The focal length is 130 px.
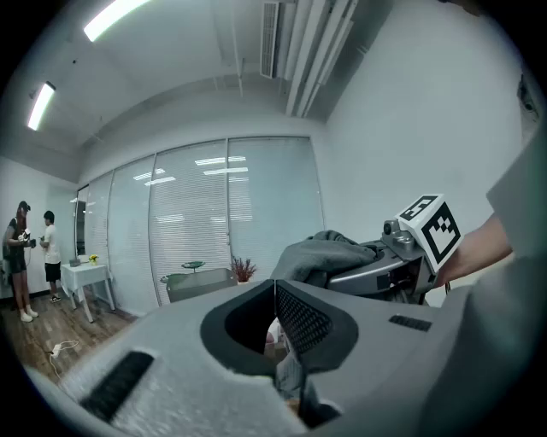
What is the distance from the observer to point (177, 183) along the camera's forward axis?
133.7 centimetres

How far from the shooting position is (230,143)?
4.730 ft

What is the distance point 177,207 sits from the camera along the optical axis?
4.302ft

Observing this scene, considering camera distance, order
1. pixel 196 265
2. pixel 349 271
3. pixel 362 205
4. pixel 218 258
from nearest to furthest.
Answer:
pixel 349 271 → pixel 196 265 → pixel 362 205 → pixel 218 258

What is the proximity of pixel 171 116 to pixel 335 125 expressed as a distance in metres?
2.456

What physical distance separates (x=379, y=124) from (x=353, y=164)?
487 millimetres

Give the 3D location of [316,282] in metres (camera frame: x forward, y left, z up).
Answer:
(0.133, -0.048, -0.074)

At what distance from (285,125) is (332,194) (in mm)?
1100

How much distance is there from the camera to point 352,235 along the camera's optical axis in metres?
1.276

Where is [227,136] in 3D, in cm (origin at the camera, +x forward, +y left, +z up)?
(141.5, 58.1, 102.0)

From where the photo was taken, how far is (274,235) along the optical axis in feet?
4.492

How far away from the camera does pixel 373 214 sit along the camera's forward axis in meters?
0.991

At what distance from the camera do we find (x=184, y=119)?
140.8 centimetres

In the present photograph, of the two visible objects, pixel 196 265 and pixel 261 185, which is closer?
pixel 196 265

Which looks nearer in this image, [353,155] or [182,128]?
[353,155]

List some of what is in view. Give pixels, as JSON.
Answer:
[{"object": "garment", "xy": [321, 253]}, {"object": "basket", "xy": [198, 282]}]

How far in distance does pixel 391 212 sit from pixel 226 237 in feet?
5.067

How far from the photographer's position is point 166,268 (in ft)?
4.028
